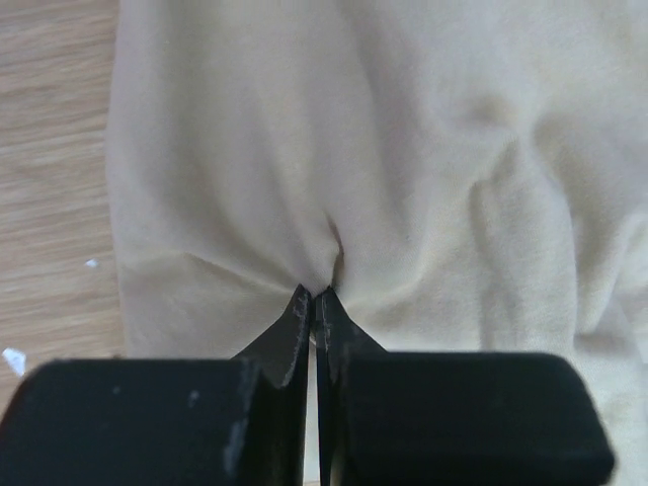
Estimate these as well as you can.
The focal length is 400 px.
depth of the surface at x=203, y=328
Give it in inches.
6.5 inches
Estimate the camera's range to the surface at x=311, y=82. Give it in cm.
13.9 centimeters
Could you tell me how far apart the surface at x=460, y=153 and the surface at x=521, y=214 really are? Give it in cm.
3.5 centimeters
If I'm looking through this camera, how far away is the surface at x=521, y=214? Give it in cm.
15.3 centimeters
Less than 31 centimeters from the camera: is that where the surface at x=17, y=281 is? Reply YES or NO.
YES
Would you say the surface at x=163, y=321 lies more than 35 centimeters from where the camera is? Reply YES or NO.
NO
